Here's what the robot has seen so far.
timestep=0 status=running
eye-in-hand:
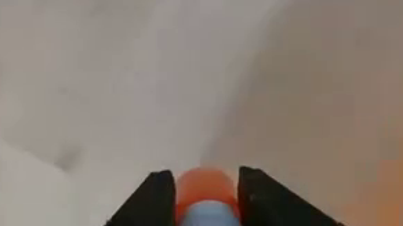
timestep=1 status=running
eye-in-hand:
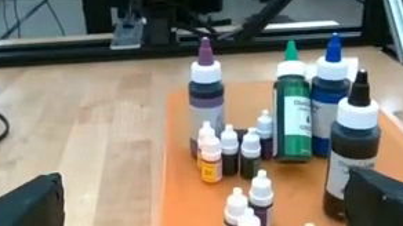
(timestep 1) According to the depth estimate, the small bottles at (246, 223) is 30.4 cm from the camera.
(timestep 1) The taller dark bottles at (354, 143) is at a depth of 33.3 cm.
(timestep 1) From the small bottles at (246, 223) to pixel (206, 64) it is 16.4 cm.
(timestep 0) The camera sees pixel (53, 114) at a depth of 18.9 cm.
